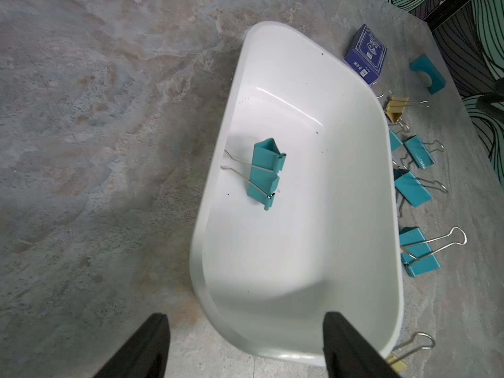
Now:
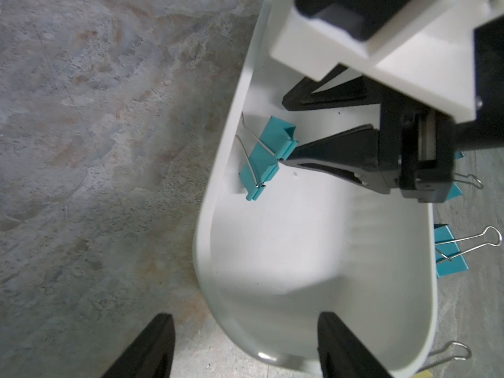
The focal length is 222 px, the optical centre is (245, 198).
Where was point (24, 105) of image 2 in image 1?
[34, 144]
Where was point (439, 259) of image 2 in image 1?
[411, 259]
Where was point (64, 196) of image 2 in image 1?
[69, 220]
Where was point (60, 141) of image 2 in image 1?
[64, 173]
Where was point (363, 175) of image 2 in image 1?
moved
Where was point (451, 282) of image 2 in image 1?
[428, 281]
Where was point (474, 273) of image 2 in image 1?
[451, 271]
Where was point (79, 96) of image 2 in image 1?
[80, 133]
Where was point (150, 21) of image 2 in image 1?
[141, 63]
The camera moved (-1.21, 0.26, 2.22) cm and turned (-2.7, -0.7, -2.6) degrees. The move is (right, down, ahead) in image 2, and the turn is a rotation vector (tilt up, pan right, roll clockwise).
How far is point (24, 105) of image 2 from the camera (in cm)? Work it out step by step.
In image 1: (34, 144)
Lens distortion: small
Without the rotation = (34, 144) rotated by (2.7, 0.7, 2.6) degrees = (39, 124)
Shift in y = 124 - 105 = 19 px
Pixels from centre = 124 - 198 = -74 px
Depth = (focal length * move down - pixels from centre * move ahead) / shift = (222 * 0.26 - (-74) * 2.22) / 19 = (57.72 - (-164.28)) / 19 = 222 / 19 = 11.7 cm
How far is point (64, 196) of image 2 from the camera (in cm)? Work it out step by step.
In image 1: (69, 220)
Lens distortion: small
Without the rotation = (69, 220) rotated by (2.7, 0.7, 2.6) degrees = (73, 201)
Shift in x = 73 - 64 = 9 px, too small to triangulate
Estimated depth ~ 12.6 cm
